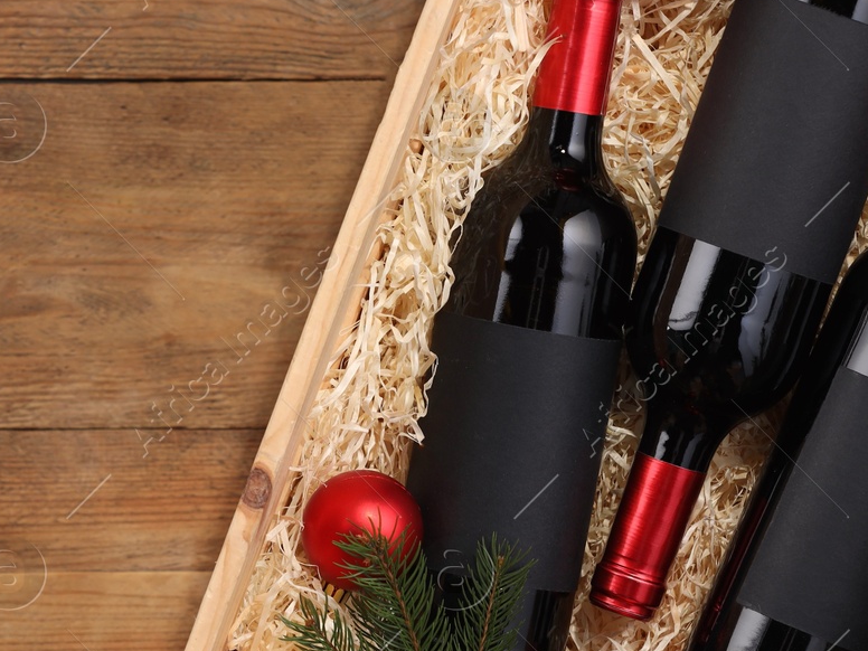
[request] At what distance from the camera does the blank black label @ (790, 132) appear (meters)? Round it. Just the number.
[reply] 0.53
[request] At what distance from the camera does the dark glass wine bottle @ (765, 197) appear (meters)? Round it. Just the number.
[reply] 0.53
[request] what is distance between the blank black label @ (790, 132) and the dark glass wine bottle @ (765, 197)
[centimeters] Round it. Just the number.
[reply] 3
